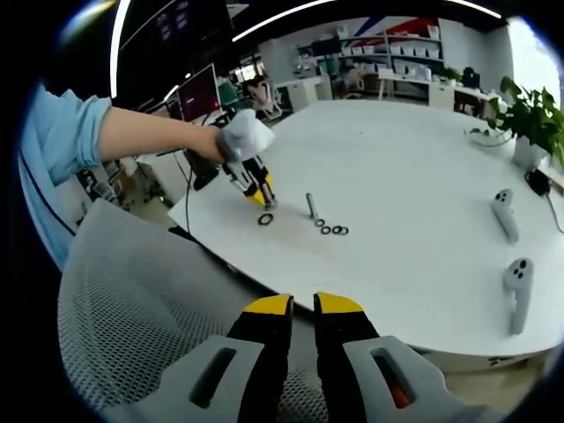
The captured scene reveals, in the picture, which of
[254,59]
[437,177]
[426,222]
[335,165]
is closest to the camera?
[426,222]

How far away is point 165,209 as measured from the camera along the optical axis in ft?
7.49

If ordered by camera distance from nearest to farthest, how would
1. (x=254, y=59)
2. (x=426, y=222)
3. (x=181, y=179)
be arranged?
(x=426, y=222), (x=181, y=179), (x=254, y=59)

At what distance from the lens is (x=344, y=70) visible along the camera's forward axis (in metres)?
3.44

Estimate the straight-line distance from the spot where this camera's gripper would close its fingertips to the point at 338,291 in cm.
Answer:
14.5

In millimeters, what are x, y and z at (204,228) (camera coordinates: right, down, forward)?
(-225, 42, 438)

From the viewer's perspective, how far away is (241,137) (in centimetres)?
25.0

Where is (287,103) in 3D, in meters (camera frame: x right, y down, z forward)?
(-0.110, -2.264, 3.403)

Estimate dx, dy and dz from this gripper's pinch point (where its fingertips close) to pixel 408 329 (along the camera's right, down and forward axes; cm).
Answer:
(14.1, 9.9, 4.7)

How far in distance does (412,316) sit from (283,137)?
29.34 inches

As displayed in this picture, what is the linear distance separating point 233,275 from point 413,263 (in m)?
0.33

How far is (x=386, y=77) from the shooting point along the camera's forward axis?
6.594ft

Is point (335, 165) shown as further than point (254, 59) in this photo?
No

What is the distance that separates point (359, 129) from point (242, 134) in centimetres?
55.1

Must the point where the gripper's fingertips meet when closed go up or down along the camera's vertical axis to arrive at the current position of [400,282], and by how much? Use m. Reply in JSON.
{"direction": "down", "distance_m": 0.048}

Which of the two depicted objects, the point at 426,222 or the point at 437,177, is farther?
the point at 437,177

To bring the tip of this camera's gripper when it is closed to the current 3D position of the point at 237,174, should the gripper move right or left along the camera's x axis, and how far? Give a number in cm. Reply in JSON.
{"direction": "left", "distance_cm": 11.2}

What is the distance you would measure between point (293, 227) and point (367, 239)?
0.14 meters

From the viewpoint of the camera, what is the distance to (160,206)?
2395mm

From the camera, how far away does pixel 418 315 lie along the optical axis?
182 mm

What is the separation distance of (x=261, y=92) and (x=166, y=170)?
1617 mm

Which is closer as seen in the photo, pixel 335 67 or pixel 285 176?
pixel 285 176

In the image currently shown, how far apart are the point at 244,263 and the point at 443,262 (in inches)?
13.79

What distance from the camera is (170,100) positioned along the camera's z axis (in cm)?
334.9

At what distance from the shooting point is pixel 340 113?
0.84m

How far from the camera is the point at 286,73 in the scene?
4221 mm

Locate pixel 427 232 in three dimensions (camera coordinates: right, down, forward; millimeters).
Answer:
(241, 35, 269)
